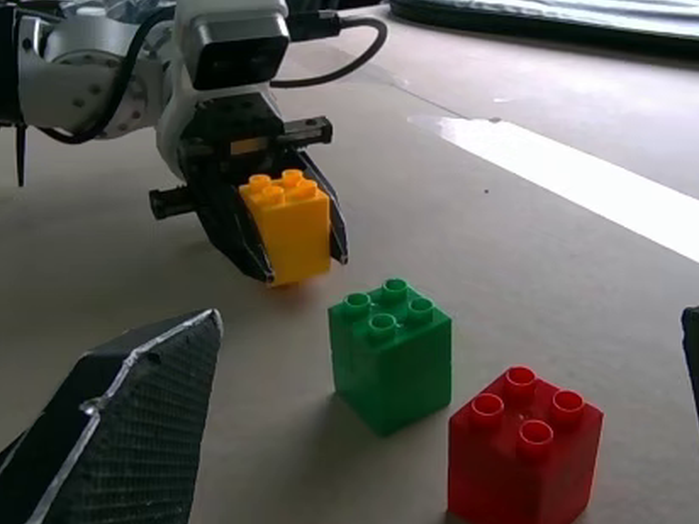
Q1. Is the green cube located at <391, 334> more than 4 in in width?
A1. no

